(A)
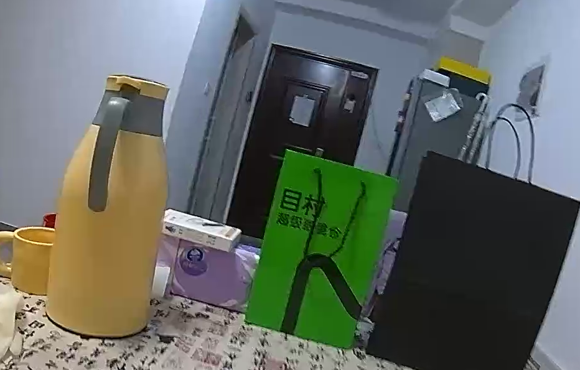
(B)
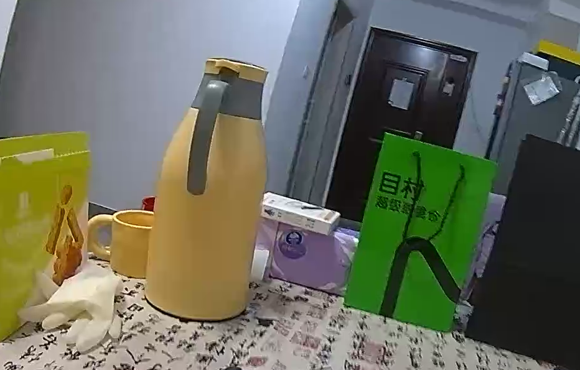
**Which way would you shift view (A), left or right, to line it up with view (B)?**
right

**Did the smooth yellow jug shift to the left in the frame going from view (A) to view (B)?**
no

